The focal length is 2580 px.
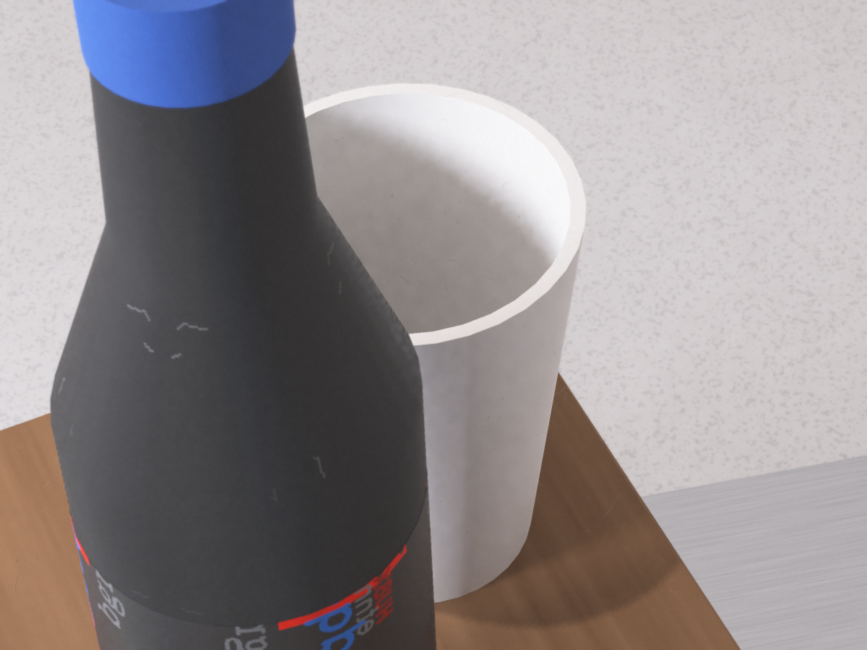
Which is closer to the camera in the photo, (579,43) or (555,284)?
(555,284)

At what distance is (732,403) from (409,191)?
109.5 centimetres

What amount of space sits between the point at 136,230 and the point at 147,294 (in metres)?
0.012

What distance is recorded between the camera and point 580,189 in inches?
19.87

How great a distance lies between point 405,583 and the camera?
0.430m

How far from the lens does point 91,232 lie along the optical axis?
1.735m

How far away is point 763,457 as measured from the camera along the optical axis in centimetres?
158.7

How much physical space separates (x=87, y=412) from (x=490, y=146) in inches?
6.01

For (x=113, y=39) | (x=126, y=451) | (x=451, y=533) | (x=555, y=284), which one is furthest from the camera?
(x=451, y=533)

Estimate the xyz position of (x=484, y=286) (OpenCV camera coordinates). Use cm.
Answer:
(1.1, -0.8, 55.2)

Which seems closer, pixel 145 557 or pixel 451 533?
pixel 145 557

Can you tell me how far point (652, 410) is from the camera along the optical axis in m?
1.615

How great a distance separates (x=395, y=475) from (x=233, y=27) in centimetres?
9.4

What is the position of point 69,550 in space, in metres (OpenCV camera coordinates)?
(-0.080, 0.050, 0.569)

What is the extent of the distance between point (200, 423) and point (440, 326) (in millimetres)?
183

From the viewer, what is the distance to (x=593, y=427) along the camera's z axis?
23.19 inches

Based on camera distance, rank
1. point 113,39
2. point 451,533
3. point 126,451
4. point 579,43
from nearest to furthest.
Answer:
point 113,39, point 126,451, point 451,533, point 579,43

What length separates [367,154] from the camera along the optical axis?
0.534 metres

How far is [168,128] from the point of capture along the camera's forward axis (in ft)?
1.160

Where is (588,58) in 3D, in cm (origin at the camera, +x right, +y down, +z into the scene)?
(11.0, -18.9, 183.6)

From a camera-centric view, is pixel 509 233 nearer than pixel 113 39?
No

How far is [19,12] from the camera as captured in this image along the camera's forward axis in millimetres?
1889

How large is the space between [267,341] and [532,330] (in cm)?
11.9
